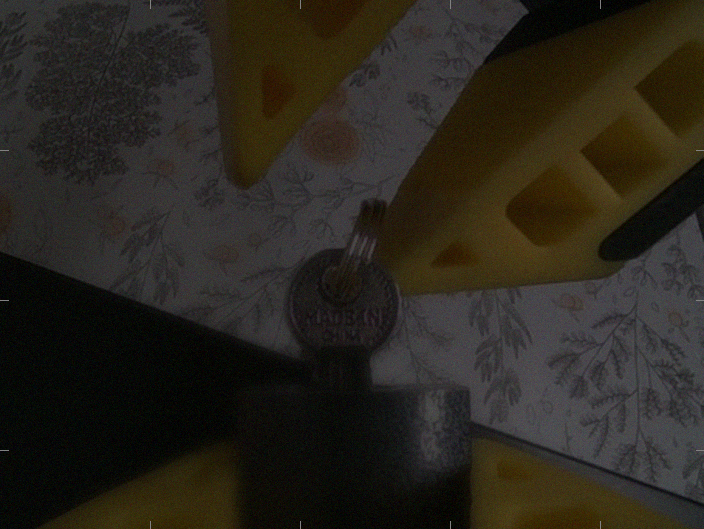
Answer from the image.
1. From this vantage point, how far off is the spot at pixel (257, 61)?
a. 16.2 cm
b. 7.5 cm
b.
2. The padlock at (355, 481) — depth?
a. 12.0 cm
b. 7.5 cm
b.
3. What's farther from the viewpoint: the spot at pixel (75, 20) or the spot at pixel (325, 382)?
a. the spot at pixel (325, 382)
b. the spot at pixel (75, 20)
b.
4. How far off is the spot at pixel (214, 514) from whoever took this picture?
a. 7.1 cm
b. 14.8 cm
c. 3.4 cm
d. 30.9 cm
a.
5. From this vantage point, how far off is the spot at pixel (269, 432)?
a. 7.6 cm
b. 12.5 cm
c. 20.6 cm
a.
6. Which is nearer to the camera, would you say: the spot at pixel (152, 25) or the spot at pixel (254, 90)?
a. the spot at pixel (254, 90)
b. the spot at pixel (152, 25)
a.
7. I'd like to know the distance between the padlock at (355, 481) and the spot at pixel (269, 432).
1.2 cm
